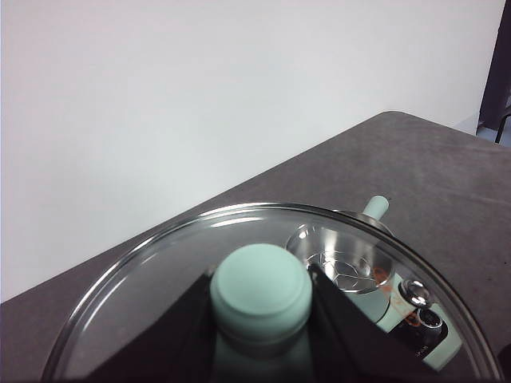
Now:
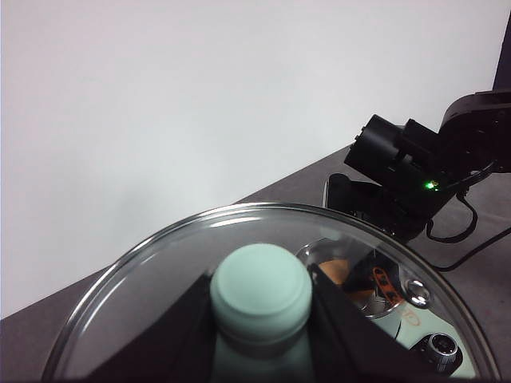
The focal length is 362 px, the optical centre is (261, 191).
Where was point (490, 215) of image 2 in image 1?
[481, 198]
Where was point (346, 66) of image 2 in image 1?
[341, 52]
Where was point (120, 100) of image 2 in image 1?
[116, 87]
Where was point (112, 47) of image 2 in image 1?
[108, 33]
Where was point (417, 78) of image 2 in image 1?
[412, 64]
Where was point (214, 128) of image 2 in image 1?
[210, 114]
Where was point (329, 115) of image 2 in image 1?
[324, 101]
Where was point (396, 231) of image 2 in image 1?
moved
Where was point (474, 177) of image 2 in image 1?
moved
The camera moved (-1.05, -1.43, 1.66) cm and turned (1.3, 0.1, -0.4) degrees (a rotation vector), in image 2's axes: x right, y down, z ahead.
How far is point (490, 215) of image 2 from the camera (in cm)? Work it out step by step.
Same point in image 1: (481, 198)
Lens distortion: small
Corrected for the turn = (481, 198) rotated by (-1.3, -0.1, 0.4) degrees = (480, 208)
Disparity in x = 480 - 490 = -10 px
Pixels from centre = 480 - 261 = 219 px
Depth = (focal length * move right - pixels from centre * move ahead) / disparity = (362 * (-1.05) - 219 * 1.66) / (-10) = (-380.1 - 363.54) / (-10) = -743.64 / (-10) = 74.4 cm
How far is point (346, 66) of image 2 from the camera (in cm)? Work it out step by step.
Same point in image 1: (341, 52)
Lens distortion: small
Corrected for the turn = (341, 52) rotated by (-1.3, -0.1, 0.4) degrees = (341, 62)
Disparity in x = 341 - 346 = -5 px, too small to triangulate
Depth ~ 91.7 cm
